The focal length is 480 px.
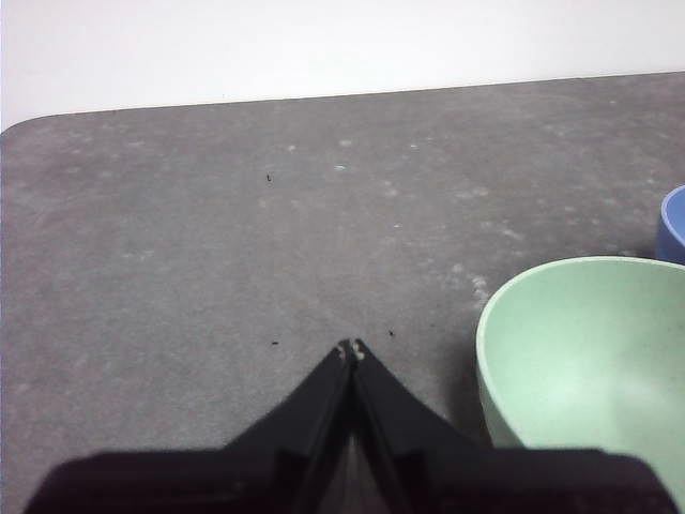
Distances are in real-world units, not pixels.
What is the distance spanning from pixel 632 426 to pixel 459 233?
0.212 m

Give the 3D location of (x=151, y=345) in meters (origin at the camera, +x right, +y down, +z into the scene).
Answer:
(-0.127, 0.056, 0.310)

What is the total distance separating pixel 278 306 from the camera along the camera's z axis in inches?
13.34

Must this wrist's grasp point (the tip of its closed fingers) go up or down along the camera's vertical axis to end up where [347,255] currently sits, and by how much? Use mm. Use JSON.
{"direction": "up", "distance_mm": 29}

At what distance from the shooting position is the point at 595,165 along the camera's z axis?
0.522 meters

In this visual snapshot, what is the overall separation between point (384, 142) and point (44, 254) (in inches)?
14.91

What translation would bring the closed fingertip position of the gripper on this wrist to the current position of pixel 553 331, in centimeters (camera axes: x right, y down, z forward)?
(10.3, 1.1, 11.5)

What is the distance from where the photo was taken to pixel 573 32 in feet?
2.546

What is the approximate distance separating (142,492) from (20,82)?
81.7 cm

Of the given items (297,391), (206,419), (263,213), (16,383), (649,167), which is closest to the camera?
(297,391)

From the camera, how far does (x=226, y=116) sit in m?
0.700

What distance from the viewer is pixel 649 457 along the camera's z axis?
0.220 meters

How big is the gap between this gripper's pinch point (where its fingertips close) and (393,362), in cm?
16.6

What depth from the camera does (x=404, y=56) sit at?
0.757 meters

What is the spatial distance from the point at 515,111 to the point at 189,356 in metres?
0.564

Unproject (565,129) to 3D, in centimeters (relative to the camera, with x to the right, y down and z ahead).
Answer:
(27.0, -16.2, 61.5)

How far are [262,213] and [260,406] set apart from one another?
22.5cm

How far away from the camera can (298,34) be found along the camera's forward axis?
71.5 centimetres

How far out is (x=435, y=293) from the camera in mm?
346

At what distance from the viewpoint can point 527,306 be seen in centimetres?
23.6

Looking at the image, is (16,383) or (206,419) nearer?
(206,419)

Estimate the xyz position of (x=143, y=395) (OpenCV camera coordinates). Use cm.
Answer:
(-11.7, 7.8, 27.7)

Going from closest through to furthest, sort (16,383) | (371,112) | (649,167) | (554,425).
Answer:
(554,425)
(16,383)
(649,167)
(371,112)

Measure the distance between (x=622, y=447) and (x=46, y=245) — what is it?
43.9cm

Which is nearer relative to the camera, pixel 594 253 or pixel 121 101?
pixel 594 253

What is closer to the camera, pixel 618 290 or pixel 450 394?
pixel 618 290

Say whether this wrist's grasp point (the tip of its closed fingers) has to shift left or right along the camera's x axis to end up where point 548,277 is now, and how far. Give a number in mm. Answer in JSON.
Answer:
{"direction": "right", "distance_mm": 97}
